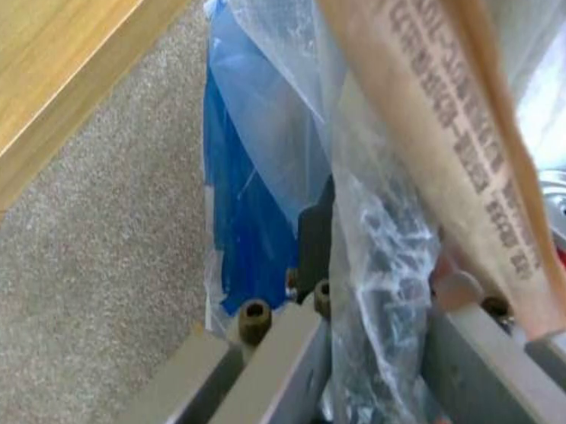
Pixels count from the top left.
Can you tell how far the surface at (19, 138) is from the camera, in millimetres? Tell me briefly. Somewhere near 269mm.
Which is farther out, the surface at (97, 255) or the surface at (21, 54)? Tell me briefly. Looks like the surface at (97, 255).
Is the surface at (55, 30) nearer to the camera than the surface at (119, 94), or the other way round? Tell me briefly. Going with the surface at (55, 30).
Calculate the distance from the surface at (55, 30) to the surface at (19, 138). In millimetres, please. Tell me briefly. Roughly 62mm.
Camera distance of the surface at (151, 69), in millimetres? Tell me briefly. 369mm from the camera.
